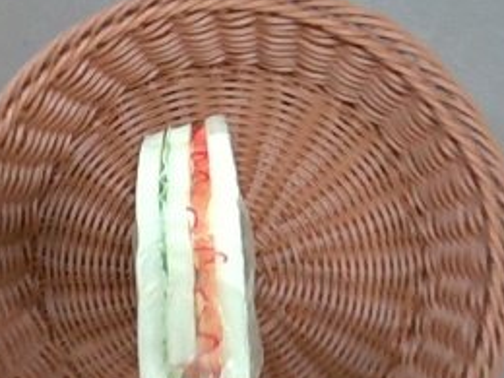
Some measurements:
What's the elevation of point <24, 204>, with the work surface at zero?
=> About 2.0cm
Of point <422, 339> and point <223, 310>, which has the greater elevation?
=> Point <223, 310>
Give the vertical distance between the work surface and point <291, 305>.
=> About 1.7cm
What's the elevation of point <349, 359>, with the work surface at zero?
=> About 1.6cm
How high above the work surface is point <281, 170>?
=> About 1.8cm
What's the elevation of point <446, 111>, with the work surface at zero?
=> About 6.1cm
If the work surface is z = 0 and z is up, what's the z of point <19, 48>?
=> About 0.0cm
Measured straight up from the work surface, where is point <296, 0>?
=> About 5.6cm
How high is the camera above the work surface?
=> About 42.9cm
